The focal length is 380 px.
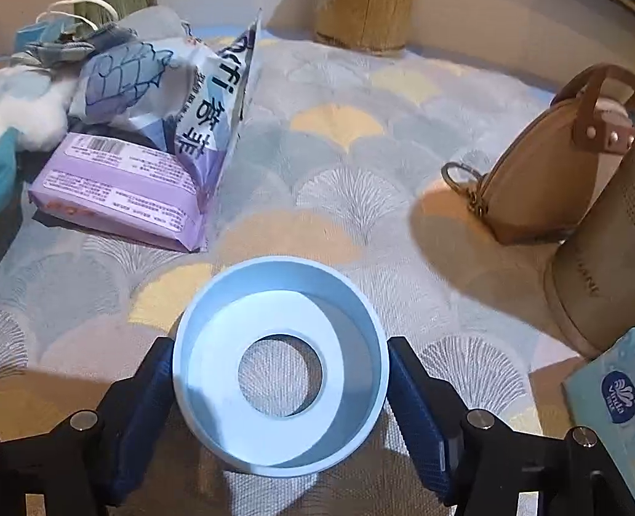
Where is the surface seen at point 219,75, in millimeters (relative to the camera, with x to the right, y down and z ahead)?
(-41, -78, 145)

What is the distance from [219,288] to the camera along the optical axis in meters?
0.12

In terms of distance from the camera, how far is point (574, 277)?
0.15 metres

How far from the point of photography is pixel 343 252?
6.42 inches

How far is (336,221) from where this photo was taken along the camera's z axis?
17.5 cm

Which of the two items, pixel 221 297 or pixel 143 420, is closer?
pixel 143 420

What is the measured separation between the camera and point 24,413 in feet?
0.32

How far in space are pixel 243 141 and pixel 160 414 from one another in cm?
15.8

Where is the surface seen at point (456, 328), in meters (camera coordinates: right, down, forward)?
(0.057, 0.028, 0.145)

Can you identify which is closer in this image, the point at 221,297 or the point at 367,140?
the point at 221,297

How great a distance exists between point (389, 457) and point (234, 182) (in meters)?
0.14

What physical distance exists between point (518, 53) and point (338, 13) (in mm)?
273

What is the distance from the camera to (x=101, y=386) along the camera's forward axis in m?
0.11

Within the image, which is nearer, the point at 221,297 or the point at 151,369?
the point at 151,369

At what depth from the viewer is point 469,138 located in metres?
0.24

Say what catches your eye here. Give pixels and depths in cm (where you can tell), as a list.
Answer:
- purple wipes pack [125,186]: 14.3 cm
- light blue ring-shaped cup [211,364]
- tan purse [550,173]: 15.2 cm
- patterned tablecloth [335,155]: 20.6 cm

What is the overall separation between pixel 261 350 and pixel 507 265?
0.12 meters

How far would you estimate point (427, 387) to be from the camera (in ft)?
0.30
